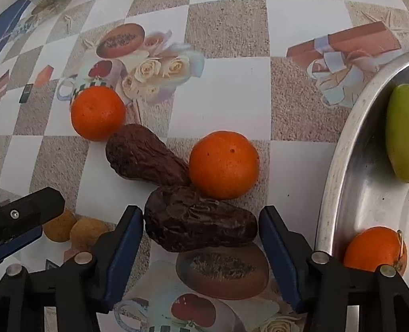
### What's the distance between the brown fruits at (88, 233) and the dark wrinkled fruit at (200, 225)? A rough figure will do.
Roughly 75 mm.

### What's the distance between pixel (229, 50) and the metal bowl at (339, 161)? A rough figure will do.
Roughly 111 mm.

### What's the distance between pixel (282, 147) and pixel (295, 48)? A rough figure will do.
Roughly 72 mm.

